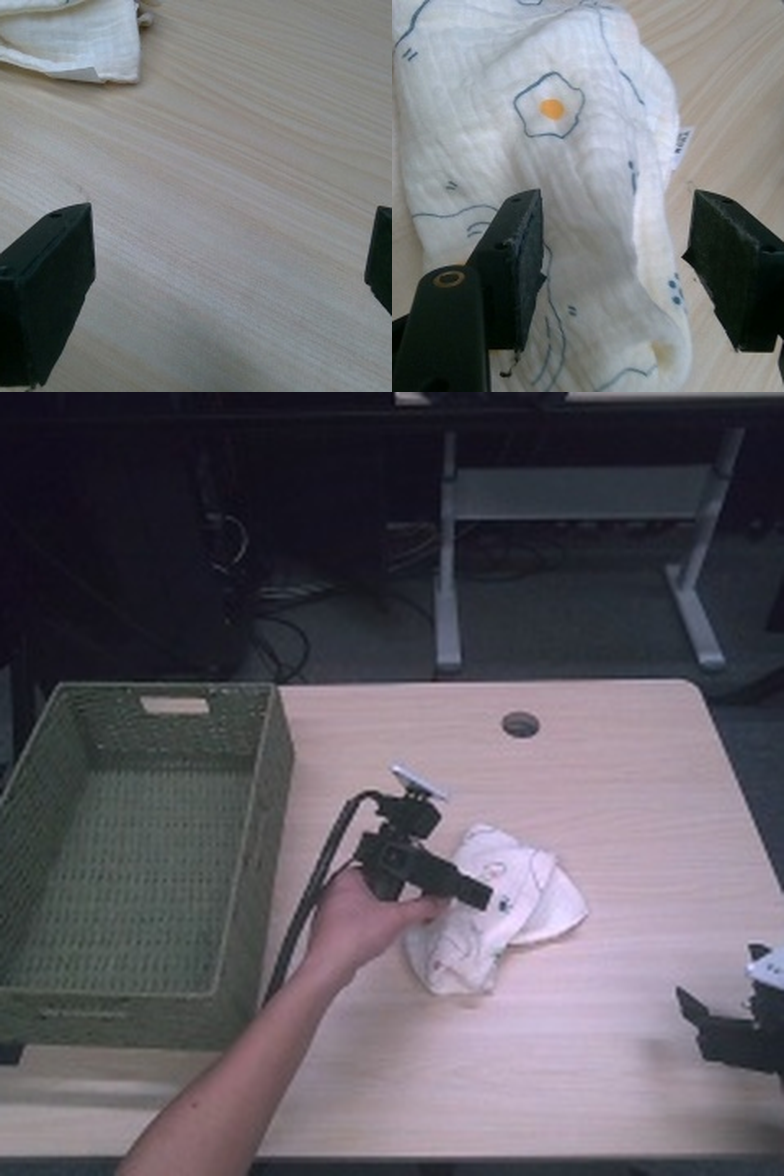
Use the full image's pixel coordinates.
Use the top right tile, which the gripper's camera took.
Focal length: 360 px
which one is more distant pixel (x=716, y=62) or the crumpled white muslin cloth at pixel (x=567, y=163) Pixel (x=716, y=62).
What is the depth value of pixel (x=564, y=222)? About 10 centimetres.
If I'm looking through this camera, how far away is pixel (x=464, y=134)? About 13 centimetres.
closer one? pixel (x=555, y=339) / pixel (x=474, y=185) Pixel (x=555, y=339).
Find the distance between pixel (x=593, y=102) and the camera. About 13 centimetres.
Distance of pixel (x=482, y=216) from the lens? About 12 centimetres.
